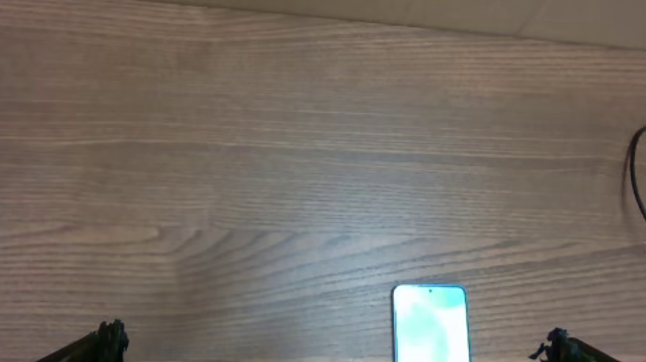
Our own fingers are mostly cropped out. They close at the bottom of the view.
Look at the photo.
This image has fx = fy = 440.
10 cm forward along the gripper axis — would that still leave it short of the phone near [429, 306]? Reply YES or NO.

YES

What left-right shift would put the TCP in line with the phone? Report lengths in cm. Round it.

right: 9

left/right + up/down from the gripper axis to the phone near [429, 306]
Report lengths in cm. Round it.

right: 9 / down: 22

